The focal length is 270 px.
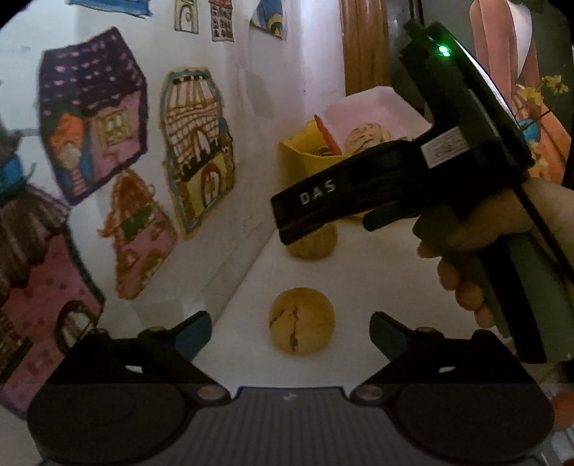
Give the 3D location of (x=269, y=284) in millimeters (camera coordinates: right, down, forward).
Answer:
(-15, 46, 239)

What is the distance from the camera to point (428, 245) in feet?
0.520

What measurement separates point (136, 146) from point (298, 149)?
0.247 metres

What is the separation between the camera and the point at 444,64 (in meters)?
0.087

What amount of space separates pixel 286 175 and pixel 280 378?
25.3 centimetres

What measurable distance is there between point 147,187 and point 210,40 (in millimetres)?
124

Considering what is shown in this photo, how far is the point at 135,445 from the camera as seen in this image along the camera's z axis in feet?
0.114

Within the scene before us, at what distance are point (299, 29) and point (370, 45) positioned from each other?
11.3 cm

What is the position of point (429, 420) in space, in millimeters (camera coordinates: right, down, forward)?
(31, 40, 42)

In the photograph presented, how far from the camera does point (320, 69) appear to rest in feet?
1.261

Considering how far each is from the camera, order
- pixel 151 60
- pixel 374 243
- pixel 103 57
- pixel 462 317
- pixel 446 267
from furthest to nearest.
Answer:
pixel 374 243
pixel 462 317
pixel 446 267
pixel 151 60
pixel 103 57

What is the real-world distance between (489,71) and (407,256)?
0.619m

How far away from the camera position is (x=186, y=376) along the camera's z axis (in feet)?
0.211

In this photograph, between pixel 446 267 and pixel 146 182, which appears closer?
pixel 146 182

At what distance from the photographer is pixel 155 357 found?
2.85 inches

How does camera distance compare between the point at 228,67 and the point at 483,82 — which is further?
the point at 228,67

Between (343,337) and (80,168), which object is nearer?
(80,168)

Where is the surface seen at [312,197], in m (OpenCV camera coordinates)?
(0.013, -0.018, 0.140)

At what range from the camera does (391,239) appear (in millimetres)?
287

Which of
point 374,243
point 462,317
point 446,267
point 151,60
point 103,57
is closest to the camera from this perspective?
point 103,57

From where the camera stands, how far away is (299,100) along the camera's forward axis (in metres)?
0.378

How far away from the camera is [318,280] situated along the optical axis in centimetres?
23.9

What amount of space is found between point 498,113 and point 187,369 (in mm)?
151
